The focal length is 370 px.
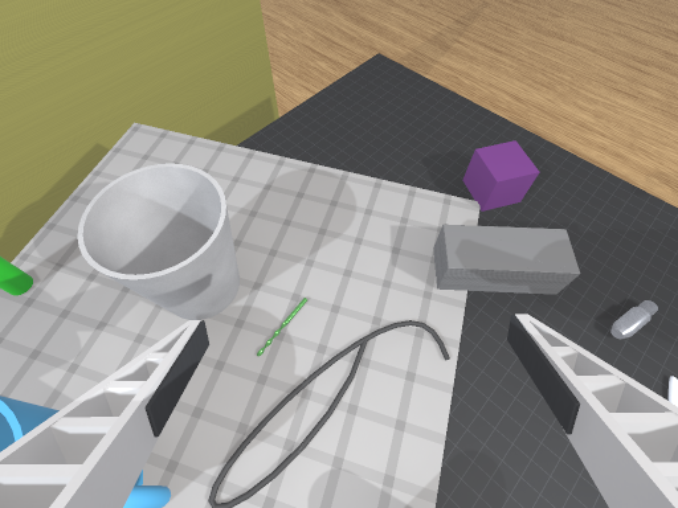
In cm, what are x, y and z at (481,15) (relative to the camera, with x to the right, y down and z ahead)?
(64.4, -108.1, 169.6)

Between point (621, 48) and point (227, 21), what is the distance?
5.712 feet

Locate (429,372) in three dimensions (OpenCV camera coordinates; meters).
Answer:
(0.066, 0.086, 0.271)

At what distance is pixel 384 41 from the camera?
1.587 m

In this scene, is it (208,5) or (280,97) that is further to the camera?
(280,97)

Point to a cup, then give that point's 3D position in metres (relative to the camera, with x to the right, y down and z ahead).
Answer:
[163,236], at (-0.134, -0.014, 0.287)

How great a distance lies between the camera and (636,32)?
63.83 inches

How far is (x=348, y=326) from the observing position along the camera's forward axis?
0.949 feet

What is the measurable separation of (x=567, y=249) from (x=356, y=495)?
0.228 meters

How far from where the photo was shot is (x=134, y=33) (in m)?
0.493

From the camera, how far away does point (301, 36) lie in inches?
63.33

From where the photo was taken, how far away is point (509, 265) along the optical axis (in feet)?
0.903

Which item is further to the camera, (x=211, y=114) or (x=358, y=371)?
(x=211, y=114)

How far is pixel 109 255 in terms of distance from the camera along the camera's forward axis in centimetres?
23.8

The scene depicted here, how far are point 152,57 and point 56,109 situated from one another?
0.472 feet

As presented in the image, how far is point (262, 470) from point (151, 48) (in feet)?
1.804

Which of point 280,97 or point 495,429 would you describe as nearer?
point 495,429

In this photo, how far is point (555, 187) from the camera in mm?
364

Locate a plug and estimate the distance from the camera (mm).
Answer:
(633, 319), 280 mm

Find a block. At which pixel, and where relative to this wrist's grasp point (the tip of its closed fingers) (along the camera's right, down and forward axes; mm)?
(503,259), offset (117, -17, 171)
